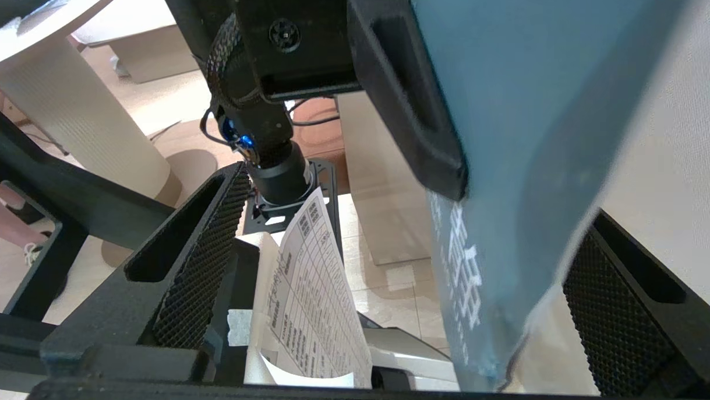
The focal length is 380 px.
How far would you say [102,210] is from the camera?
0.690 ft

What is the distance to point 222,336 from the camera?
201mm

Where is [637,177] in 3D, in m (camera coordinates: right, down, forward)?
(0.232, -0.018, 0.306)

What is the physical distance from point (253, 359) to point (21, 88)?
124.0 centimetres

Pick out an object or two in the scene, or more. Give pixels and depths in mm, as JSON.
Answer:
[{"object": "printed paper sheet", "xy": [309, 291], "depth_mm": 316}, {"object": "white round pedestal", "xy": [77, 116], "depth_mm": 1148}]

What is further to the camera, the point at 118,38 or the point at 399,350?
the point at 118,38

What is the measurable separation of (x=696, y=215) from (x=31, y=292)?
395 mm

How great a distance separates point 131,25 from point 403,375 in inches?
89.26

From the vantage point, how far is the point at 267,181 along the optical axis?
549 mm

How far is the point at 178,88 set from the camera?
2108mm

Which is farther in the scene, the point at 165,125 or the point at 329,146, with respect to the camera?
the point at 165,125

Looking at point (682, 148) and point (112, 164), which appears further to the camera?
point (112, 164)

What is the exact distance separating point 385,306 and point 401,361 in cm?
32.3

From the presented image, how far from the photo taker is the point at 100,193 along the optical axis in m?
0.203

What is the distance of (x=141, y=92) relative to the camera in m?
2.236

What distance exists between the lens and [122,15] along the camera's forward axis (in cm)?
208.7

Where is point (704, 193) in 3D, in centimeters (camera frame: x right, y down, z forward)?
(23.4, -0.4, 24.9)

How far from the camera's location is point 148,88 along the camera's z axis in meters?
2.242
